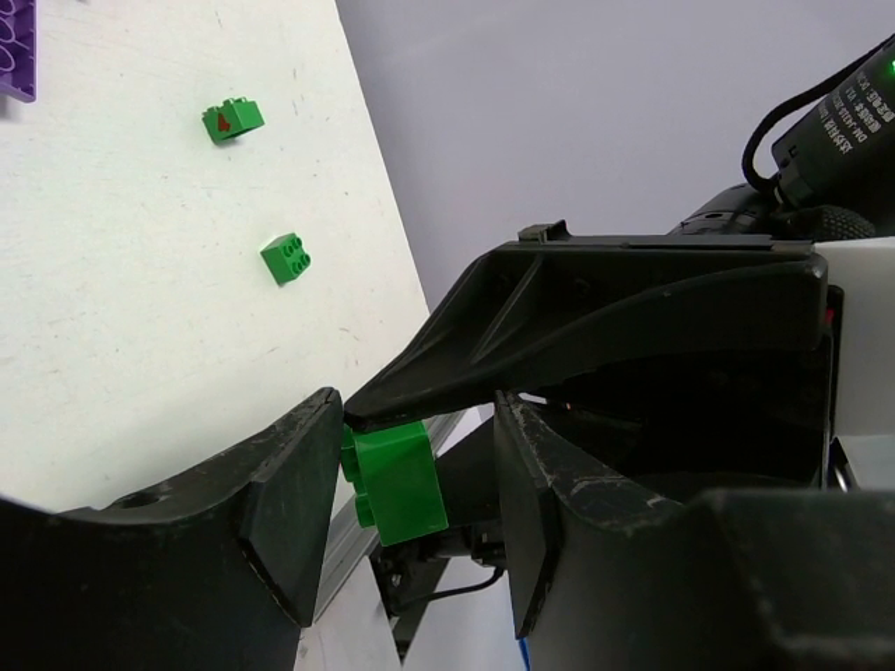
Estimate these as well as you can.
In a camera coordinate system whose z axis points into the scene, would the purple lego seen at x=25, y=38 sit at a lower z than the green lego seen at x=389, y=464?
No
Measuring in pixels up from the bottom edge of the photo, is the green lego seen at x=389, y=464 at a greater height than the purple lego seen at x=25, y=38?
No
If your eyes travel down the frame, which of the small green studded plastic brick seen at x=284, y=257 or the purple lego seen at x=25, y=38 is the final one they meet?
The small green studded plastic brick
With view-space z negative in front of the camera, would the green lego seen at x=389, y=464 or the purple lego seen at x=25, y=38 have a z of smaller magnitude? Answer the green lego seen at x=389, y=464 or the purple lego seen at x=25, y=38.
The green lego
Which edge of the photo, right or left, is the small green studded plastic brick seen at x=284, y=257 farther from?
Right
Would pulling the purple lego seen at x=25, y=38 to the right bring it closer to the centre of the photo?
Yes
